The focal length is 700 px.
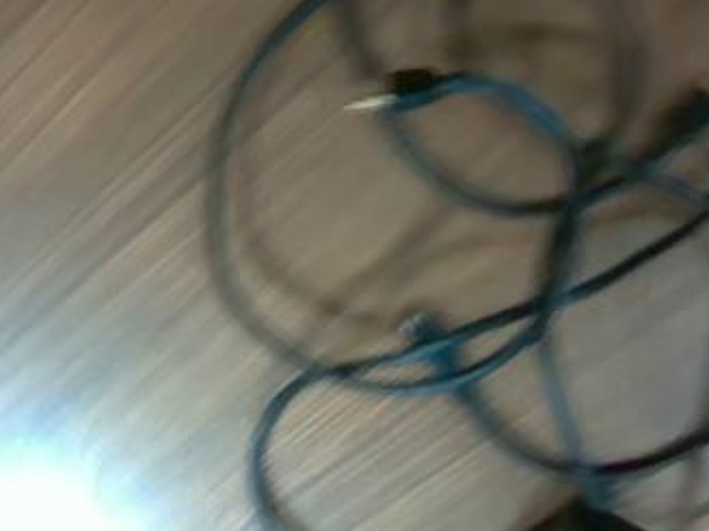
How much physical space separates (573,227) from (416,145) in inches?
2.91

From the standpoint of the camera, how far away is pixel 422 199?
31.6 cm

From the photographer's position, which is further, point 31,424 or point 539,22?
point 31,424

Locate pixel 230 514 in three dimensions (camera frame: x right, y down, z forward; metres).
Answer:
(-0.060, 0.121, 0.331)

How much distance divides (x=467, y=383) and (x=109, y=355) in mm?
169

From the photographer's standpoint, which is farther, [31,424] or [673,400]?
[31,424]

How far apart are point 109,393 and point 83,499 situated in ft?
0.191

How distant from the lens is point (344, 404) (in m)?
0.324

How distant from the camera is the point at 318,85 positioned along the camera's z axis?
31.6 centimetres

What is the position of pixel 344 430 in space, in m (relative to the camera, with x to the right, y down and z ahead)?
(-0.005, 0.076, 0.324)

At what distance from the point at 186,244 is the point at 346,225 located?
0.075 meters

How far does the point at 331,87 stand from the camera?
12.41 inches

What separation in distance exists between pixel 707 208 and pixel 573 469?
0.396 ft

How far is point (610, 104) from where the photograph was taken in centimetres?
30.9

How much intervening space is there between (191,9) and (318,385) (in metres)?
0.183

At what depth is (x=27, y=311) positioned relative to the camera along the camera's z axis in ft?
1.088

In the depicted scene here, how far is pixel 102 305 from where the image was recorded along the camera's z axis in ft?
1.078

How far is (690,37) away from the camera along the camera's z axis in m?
0.305

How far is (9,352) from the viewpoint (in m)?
0.334

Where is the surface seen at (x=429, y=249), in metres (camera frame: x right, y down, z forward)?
(0.031, -0.007, 0.317)
